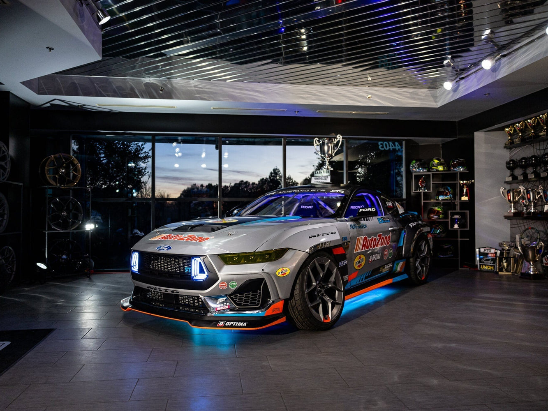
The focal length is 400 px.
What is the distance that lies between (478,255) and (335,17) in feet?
18.1

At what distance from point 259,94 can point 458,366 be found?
530 cm

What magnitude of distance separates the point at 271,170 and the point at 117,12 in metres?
5.17

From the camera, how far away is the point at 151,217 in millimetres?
7977

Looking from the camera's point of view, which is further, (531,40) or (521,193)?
(521,193)

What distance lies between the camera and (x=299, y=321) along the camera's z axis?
135 inches

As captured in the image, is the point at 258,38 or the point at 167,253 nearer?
the point at 167,253

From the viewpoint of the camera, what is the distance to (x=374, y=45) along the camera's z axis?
5265 millimetres

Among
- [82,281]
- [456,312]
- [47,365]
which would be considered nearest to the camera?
[47,365]

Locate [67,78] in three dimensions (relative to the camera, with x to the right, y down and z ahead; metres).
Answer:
(-3.30, -2.02, 6.30)

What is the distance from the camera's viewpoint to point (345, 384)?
2.50 meters

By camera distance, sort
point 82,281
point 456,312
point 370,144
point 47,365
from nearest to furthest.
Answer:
point 47,365
point 456,312
point 82,281
point 370,144

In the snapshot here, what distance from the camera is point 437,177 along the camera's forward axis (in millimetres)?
8884

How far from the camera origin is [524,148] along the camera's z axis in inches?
303

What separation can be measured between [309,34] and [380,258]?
2.82 m

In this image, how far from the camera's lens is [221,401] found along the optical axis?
225 centimetres

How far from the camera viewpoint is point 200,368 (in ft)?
9.06

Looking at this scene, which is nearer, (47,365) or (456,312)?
(47,365)

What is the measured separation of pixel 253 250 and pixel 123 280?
14.2ft

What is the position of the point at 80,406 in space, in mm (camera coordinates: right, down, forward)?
(-1068, 1109, 2185)

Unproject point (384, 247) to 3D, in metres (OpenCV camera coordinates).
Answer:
(1.31, 0.50, 4.75)

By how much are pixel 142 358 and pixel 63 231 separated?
448 cm

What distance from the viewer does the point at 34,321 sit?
402cm
